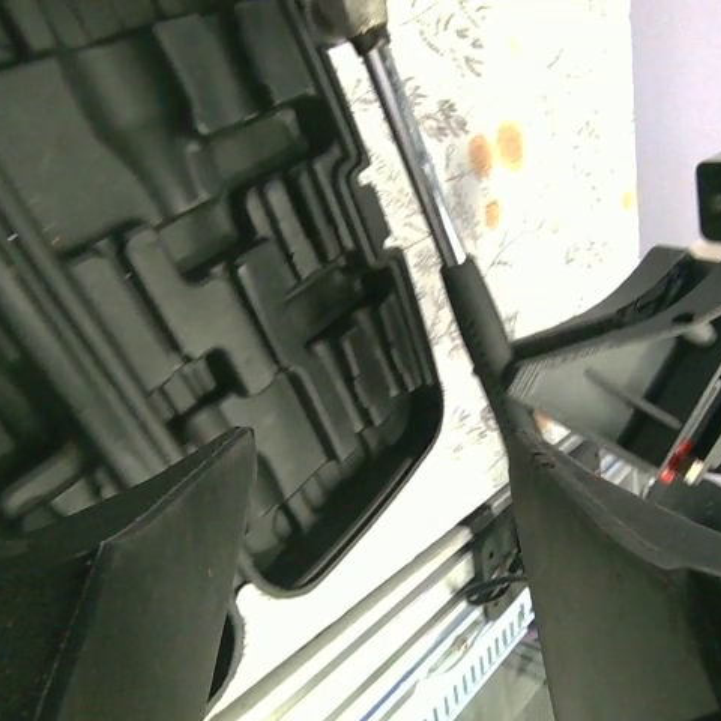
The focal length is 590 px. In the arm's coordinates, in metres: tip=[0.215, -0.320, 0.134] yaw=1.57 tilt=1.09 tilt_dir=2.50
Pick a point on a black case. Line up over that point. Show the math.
Black case: at (152, 263)
Going straight down, the gripper lands at: (168, 401)
Gap right in the picture ≈ -0.008 m
Gap up in the picture ≈ 0.050 m
Picture right, in the arm's axes = (cos(yaw), sin(yaw)) = (cos(1.57), sin(1.57)) = (0.001, 1.000)
Picture up, in the arm's axes = (-sin(yaw), cos(yaw)) = (-1.000, 0.001)
Move = gap right × picture right + gap up × picture up = -0.008 × (0.001, 1.000) + 0.050 × (-1.000, 0.001) = (-0.050, -0.008) m
New position = tip + move = (0.215, -0.320) + (-0.050, -0.008) = (0.165, -0.328) m
Length of the move = √((-0.050)² + (-0.008)²) = 0.051 m
Lined up already (within 0.02 m)? 0.051 ≥ 0.02, so no
